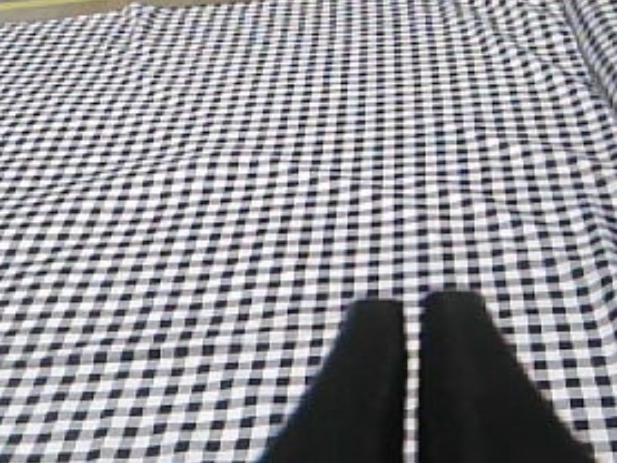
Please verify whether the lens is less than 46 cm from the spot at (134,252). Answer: No.
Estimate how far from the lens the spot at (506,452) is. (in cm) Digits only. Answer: 9
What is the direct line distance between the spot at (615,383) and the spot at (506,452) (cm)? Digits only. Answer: 70
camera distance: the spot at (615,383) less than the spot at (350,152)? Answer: Yes.
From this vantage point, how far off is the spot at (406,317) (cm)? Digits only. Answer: 85
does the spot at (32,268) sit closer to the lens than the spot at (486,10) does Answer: Yes.
